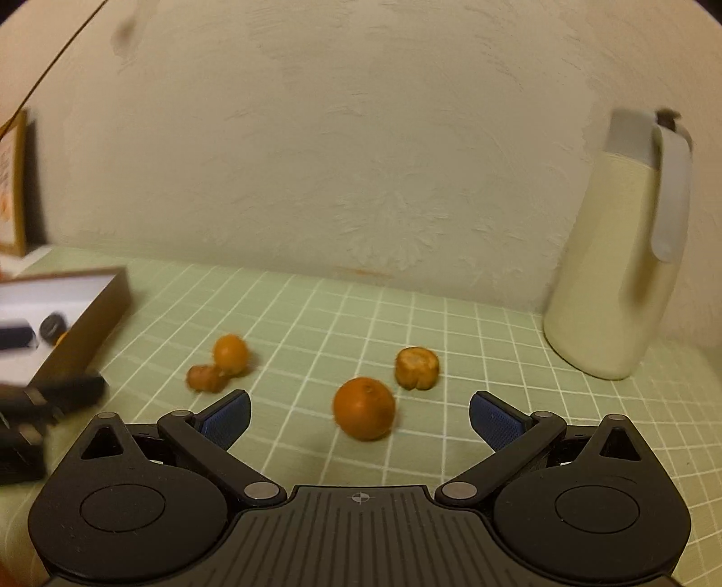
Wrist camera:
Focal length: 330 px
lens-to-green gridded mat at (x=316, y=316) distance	35.3 cm
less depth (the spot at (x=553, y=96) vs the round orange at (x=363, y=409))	the round orange at (x=363, y=409)
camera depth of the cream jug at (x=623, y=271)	23.5 cm
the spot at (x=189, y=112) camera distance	36.6 cm
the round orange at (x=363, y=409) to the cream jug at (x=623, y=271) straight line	25.5 cm
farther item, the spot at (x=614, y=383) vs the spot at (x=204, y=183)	the spot at (x=204, y=183)
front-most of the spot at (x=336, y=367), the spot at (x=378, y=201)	the spot at (x=336, y=367)
